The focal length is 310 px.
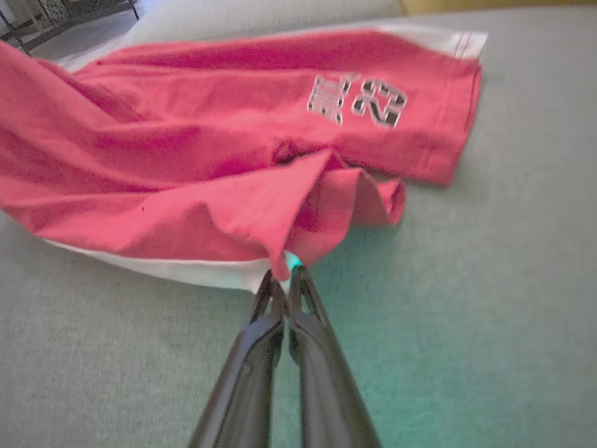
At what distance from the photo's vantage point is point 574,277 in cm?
14.7

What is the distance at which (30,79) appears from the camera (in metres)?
0.17

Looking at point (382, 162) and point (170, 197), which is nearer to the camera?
point (170, 197)

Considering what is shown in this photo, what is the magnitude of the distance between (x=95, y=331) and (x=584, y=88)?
1.204 feet

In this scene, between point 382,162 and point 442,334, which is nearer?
point 442,334

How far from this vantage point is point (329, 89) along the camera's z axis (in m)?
0.22

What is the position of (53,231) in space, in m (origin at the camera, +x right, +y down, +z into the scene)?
(-0.133, 0.004, 0.158)

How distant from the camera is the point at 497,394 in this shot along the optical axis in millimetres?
125

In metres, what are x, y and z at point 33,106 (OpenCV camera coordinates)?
(-0.158, -0.070, 0.175)

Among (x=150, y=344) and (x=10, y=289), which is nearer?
(x=150, y=344)

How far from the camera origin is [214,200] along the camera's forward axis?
0.13 metres

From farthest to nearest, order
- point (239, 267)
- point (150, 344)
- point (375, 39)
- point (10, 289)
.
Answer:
point (375, 39) → point (10, 289) → point (150, 344) → point (239, 267)

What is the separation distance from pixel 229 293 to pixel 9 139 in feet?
0.53

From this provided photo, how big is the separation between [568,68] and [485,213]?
18.5 centimetres

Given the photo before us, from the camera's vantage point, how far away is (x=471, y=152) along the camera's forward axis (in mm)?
199

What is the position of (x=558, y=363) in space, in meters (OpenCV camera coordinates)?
(0.111, 0.059, 0.128)

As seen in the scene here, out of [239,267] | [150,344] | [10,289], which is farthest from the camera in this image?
[10,289]

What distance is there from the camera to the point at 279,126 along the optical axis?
196 millimetres

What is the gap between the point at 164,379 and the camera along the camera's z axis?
140 millimetres

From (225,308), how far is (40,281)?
0.12 metres

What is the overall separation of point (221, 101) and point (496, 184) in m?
0.18

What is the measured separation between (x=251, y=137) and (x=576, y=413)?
19.5 cm

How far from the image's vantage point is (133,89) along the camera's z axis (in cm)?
20.6
